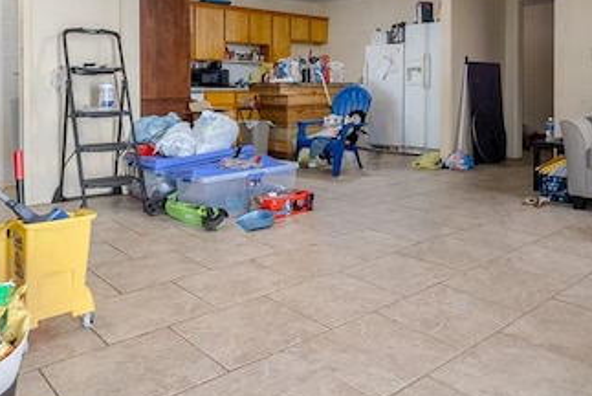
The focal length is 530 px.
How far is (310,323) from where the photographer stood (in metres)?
2.11

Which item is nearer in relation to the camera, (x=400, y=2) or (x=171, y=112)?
(x=171, y=112)

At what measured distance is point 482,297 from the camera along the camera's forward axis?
230 centimetres

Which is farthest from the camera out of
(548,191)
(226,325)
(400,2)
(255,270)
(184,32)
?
(400,2)

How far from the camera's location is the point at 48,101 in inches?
169

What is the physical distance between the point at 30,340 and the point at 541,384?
1.74 metres

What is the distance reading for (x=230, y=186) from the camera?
380 cm

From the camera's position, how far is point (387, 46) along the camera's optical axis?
7070mm

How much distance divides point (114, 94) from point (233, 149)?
1.19m

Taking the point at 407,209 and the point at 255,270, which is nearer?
the point at 255,270

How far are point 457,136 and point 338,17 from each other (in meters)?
3.68

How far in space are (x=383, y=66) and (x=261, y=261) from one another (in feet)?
16.5

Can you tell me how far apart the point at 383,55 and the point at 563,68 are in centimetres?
279

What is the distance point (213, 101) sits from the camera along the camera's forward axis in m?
6.98

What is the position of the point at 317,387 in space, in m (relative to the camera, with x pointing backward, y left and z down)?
(-1.67, -0.07, 0.56)

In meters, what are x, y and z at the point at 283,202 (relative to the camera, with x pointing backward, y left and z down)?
(-3.74, 0.08, 0.02)

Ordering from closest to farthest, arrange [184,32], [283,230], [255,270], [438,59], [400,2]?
[255,270] → [283,230] → [184,32] → [438,59] → [400,2]

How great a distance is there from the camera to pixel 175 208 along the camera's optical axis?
12.2 feet

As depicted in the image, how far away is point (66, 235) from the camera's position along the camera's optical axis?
2.04m

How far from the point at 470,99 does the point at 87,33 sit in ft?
13.3

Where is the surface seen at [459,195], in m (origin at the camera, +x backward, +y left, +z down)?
(-4.46, -1.40, -0.04)

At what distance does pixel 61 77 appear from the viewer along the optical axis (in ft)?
14.1

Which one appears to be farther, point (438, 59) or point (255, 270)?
point (438, 59)
